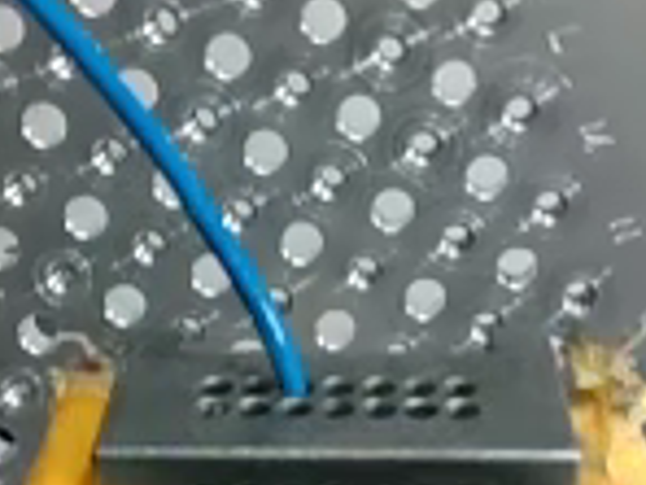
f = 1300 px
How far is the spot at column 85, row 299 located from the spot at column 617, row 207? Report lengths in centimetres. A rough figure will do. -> Approximately 11 cm.
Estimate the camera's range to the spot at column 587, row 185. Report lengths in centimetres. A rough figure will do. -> Approximately 26 cm.
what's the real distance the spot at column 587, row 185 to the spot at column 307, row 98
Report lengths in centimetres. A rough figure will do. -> Approximately 6 cm.
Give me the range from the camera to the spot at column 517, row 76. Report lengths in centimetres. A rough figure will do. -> Approximately 26 cm.
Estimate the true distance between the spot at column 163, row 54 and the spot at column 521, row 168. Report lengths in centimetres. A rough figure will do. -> Approximately 7 cm.
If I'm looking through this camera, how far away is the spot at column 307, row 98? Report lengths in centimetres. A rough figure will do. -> Approximately 26 cm.
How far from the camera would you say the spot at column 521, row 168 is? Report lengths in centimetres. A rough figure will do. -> Approximately 26 cm.
